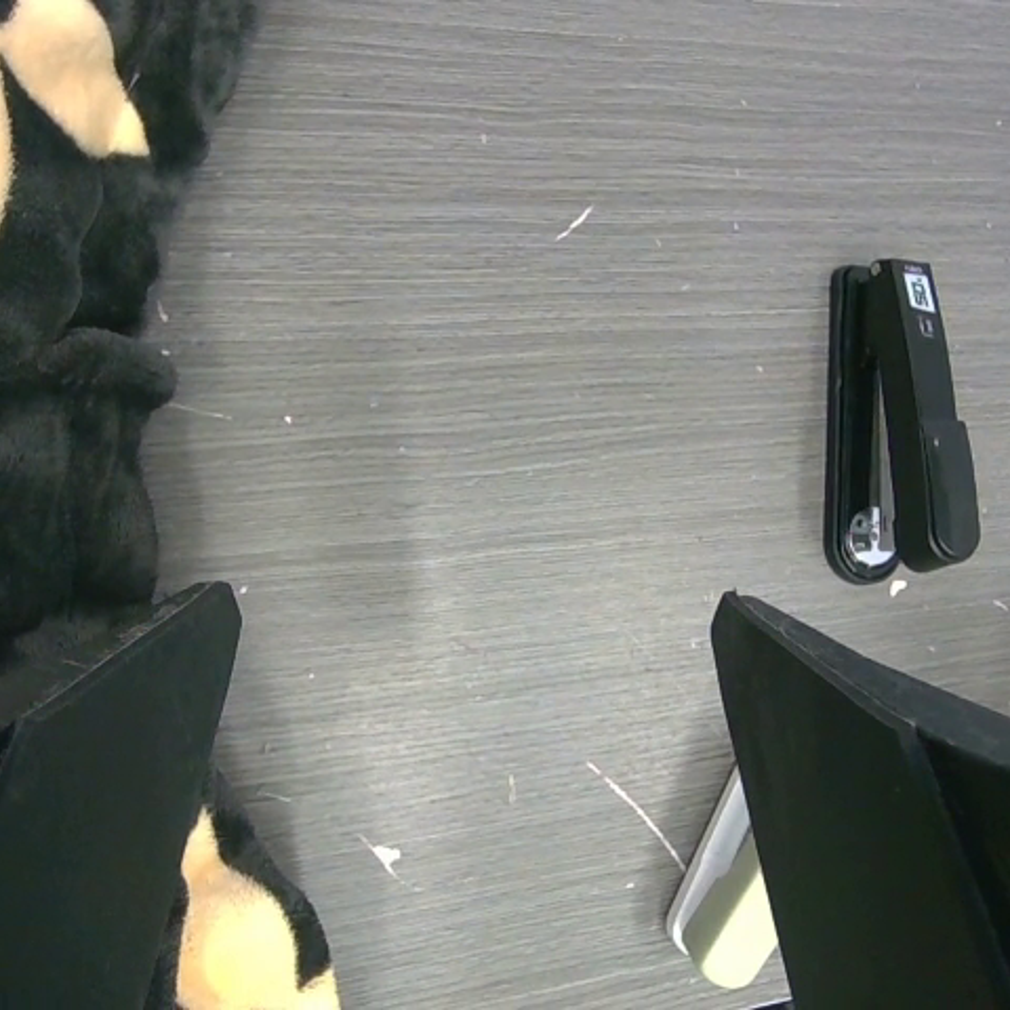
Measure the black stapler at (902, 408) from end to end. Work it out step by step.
True span ≈ 14.0 cm
Endpoints: (902, 261), (902, 562)
Span in pixels = 562 - 261 = 301 px
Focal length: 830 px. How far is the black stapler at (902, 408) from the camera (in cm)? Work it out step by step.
Depth = focal length × true span / span in pixels = 830 × 14.0 / 301 = 38.6 cm
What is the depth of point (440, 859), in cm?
35.4
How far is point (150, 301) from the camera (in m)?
0.336
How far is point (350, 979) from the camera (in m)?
0.343
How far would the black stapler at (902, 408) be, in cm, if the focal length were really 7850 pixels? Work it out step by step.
Depth = focal length × true span / span in pixels = 7850 × 14.0 / 301 = 365.1 cm
